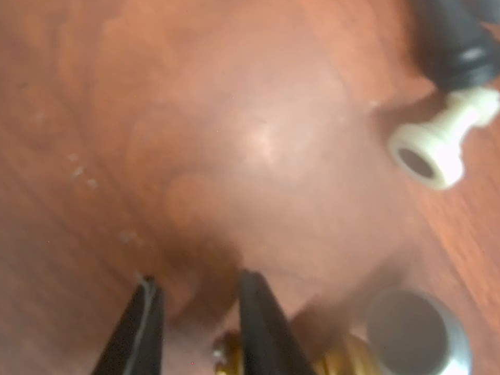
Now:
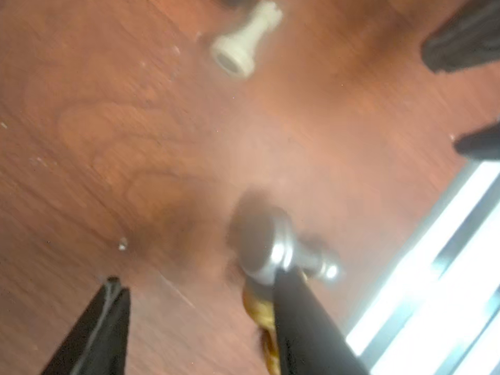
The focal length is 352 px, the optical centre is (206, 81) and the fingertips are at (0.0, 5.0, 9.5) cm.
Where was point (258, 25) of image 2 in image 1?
[468, 117]
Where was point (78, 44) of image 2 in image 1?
[213, 90]
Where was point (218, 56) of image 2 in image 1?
[401, 149]
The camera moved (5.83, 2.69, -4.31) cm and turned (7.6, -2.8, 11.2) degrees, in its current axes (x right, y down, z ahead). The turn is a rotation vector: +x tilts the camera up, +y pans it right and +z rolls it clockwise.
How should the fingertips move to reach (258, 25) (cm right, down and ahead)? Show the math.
Same point in image 1: (468, 117)
Lens distortion: small
With the camera's turn undone = (468, 117) rotated by (-7.6, 2.8, -11.2) degrees = (506, 110)
Parallax in x = 506 - 258 = 248 px
Pixels from centre = 506 - 206 = 300 px
Depth = (focal length · move right - pixels from centre · move ahead) / parallax = (352 · 5.83 - 300 · (-4.31)) / 248 = (2052.16 - (-1293)) / 248 = 3345.16 / 248 = 13.5 cm
Right of the camera = (x - centre x) · depth / focal length = (258 - 206) · 13.5 / 352 = 2.0 cm
Down from the camera = (y - centre y) · depth / focal length = (25 - 81) · 13.5 / 352 = -2.1 cm
From the fingertips = (right, down, depth) - fingertips = (2.0, -2.1, 13.5) - (0.0, 5.0, 9.5) = (2.0, -7.1, 4.0) cm
Is that point where the fingertips would close? no
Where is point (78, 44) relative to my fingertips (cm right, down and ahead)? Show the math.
Same point in image 1: (213, 90)
Lens distortion: small
With the camera's turn undone = (213, 90) rotated by (-7.6, 2.8, -11.2) degrees = (237, 134)
Parallax in x = 237 - 78 = 159 px
Pixels from centre = 237 - 206 = 31 px
Depth = (focal length · move right - pixels from centre · move ahead) / parallax = (352 · 5.83 - 31 · (-4.31)) / 159 = (2052.16 - (-133.61)) / 159 = 2185.77 / 159 = 13.7 cm
Right of the camera = (x - centre x) · depth / focal length = (78 - 206) · 13.7 / 352 = -5.0 cm
Down from the camera = (y - centre y) · depth / focal length = (44 - 81) · 13.7 / 352 = -1.4 cm
From the fingertips = (right, down, depth) - fingertips = (-5.0, -1.4, 13.7) - (0.0, 5.0, 9.5) = (-5.0, -6.4, 4.2) cm
Is that point where the fingertips would close? no
